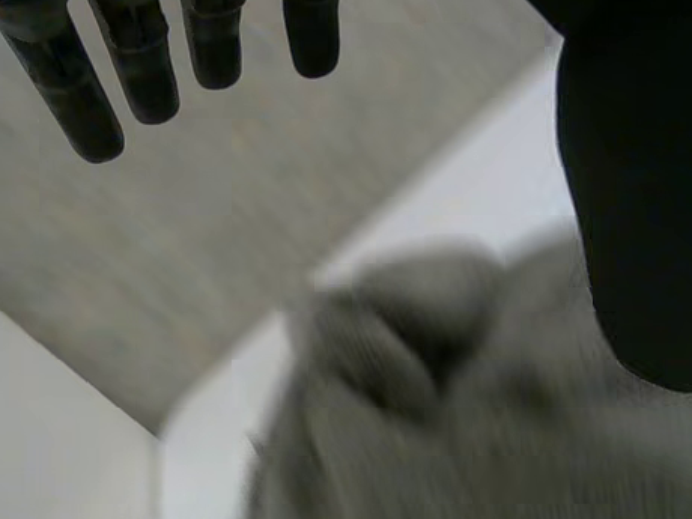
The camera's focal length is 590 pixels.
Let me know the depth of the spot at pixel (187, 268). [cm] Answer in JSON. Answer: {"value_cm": 55.0}
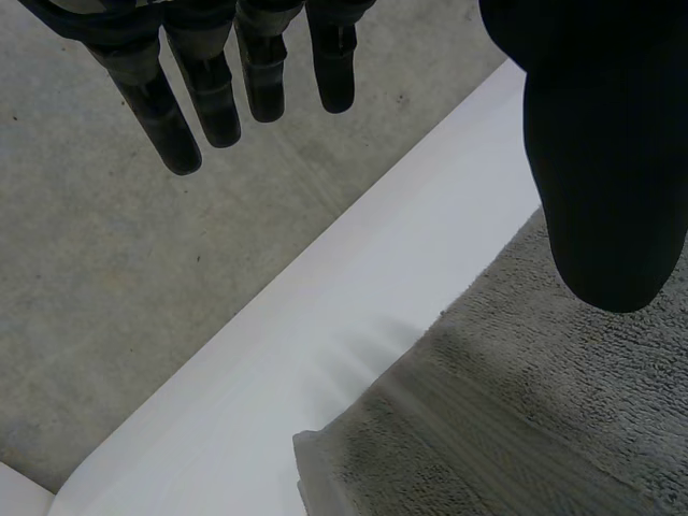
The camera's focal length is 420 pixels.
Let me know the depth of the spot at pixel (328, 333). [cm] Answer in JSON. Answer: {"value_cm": 38.8}
